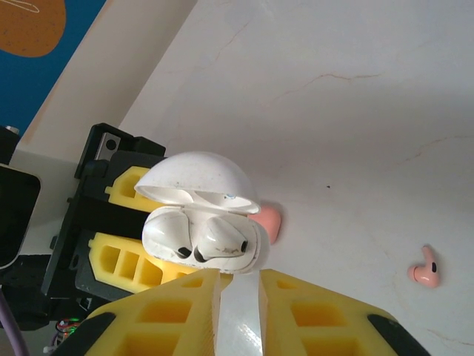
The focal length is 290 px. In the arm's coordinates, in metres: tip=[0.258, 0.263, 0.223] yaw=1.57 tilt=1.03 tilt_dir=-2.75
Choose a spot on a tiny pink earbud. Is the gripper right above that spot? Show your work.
Tiny pink earbud: pixel (425, 274)
Where the gripper would land: (245, 283)
Offset right in the picture ≈ 0.047 m
Offset up in the picture ≈ 0.021 m
Picture right, in the arm's axes = (cos(yaw), sin(yaw)) = (cos(1.57), sin(1.57)) = (0.001, 1.000)
Picture up, in the arm's axes = (-sin(yaw), cos(yaw)) = (-1.000, 0.001)
Move = offset right × picture right + offset up × picture up = 0.047 × (0.001, 1.000) + 0.021 × (-1.000, 0.001) = (-0.021, 0.047) m
Target = tip + move = (0.258, 0.263) + (-0.021, 0.047) = (0.237, 0.310) m
Distance to move = √((-0.021)² + 0.047²) = 0.051 m
Lined up (within 0.02 m)? 0.051 ≥ 0.02, so no
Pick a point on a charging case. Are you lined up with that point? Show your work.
Charging case: pixel (201, 185)
Where the gripper would land: (245, 283)
Offset right in the picture ≈ -0.002 m
Offset up in the picture ≈ 0.028 m
Picture right, in the arm's axes = (cos(yaw), sin(yaw)) = (cos(1.57), sin(1.57)) = (0.001, 1.000)
Picture up, in the arm's axes = (-sin(yaw), cos(yaw)) = (-1.000, 0.001)
Move = offset right × picture right + offset up × picture up = -0.002 × (0.001, 1.000) + 0.028 × (-1.000, 0.001) = (-0.028, -0.002) m
Target = tip + move = (0.258, 0.263) + (-0.028, -0.002) = (0.230, 0.261) m
Distance to move = √((-0.028)² + (-0.002)²) = 0.028 m
Lined up (within 0.02 m)? 0.028 ≥ 0.02, so no
